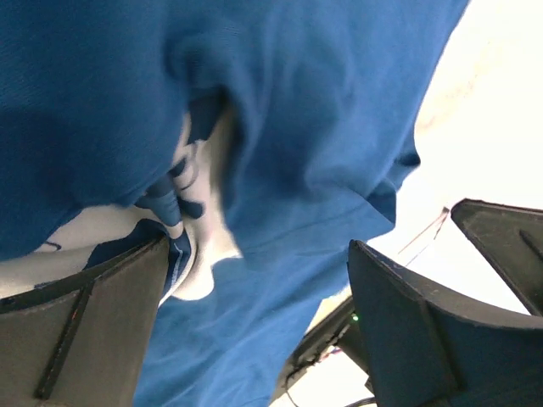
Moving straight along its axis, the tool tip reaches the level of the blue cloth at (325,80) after 56 millimetres.
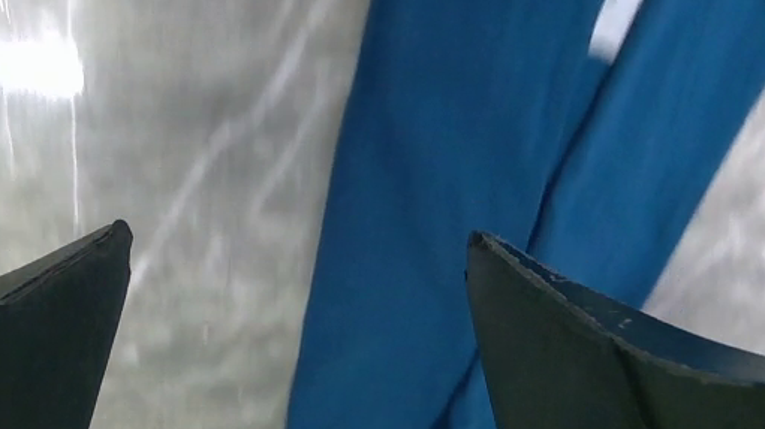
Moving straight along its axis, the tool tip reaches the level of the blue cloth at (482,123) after 102 millimetres.
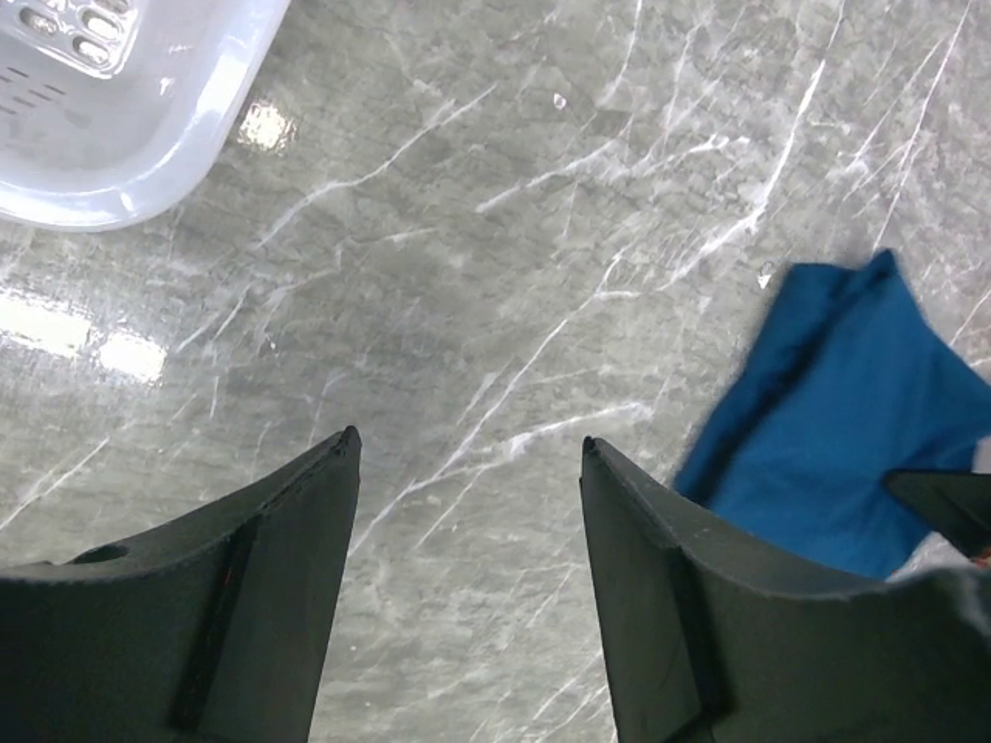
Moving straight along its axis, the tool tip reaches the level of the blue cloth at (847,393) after 182 millimetres.
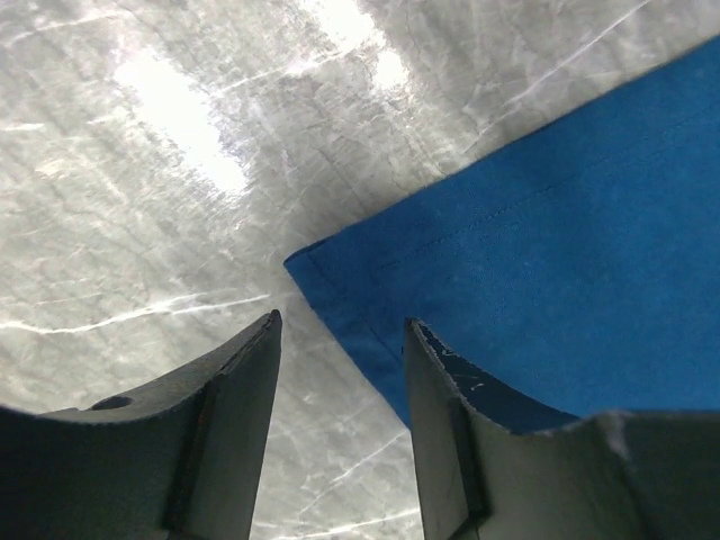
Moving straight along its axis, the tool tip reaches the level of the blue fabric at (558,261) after 26 millimetres.
